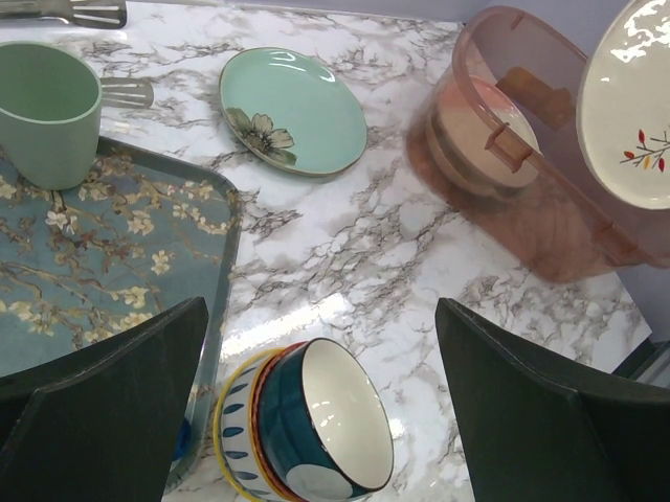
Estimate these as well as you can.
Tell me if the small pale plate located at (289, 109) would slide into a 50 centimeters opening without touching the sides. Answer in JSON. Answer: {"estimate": true}
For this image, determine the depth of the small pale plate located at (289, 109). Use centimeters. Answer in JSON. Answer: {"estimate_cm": 53.6}
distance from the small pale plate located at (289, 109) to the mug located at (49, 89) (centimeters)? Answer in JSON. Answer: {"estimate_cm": 27.3}
